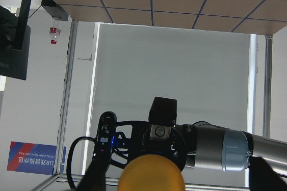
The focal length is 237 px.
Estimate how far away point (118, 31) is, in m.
2.504
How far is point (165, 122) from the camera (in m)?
0.316
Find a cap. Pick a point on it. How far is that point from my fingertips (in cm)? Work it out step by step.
Where the fingertips would meet: at (175, 163), depth ≈ 16.0 cm
Cap: at (150, 178), depth ≈ 26.6 cm
Forward = object depth - fingertip depth = 26.6 - 16.0 = 10.6 cm
Right of the fingertips ≈ -2.0 cm
Down from the fingertips ≈ 5.4 cm
Total distance = sqrt(forward^2 + right^2 + down^2) = sqrt(10.6^2 + (-2.0)^2 + 5.4^2) = 12.1 cm
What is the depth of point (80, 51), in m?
2.481
